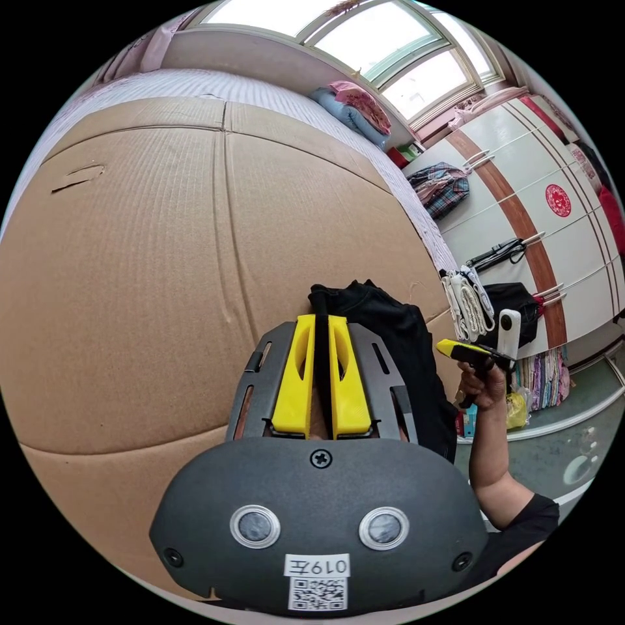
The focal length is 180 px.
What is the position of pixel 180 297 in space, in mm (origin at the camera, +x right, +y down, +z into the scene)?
(-248, -40, 281)

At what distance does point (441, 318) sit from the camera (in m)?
0.99

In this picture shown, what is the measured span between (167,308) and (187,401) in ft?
0.54

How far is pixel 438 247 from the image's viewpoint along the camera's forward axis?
175.0 centimetres

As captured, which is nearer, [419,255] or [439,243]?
[419,255]

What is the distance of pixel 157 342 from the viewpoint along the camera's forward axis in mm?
239

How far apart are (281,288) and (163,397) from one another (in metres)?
0.33

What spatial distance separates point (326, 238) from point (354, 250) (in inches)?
5.12

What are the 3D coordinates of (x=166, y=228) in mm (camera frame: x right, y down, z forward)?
(-321, -198, 289)

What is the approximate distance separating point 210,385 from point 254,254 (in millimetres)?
295

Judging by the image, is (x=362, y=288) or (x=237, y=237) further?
(x=362, y=288)

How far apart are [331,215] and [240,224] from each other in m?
0.37

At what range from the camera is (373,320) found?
0.52 meters

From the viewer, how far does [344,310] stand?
47.2cm

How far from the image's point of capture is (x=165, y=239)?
0.28 m

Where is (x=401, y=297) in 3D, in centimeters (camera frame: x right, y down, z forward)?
(37.6, -9.7, 74.8)

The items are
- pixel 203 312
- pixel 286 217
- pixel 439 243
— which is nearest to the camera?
pixel 203 312

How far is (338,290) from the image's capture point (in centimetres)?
48.9

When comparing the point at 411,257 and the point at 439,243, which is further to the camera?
the point at 439,243

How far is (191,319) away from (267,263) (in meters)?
0.21

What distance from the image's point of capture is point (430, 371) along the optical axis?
598mm

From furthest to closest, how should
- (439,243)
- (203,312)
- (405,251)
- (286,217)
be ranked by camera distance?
(439,243) → (405,251) → (286,217) → (203,312)

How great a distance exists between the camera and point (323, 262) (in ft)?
1.73
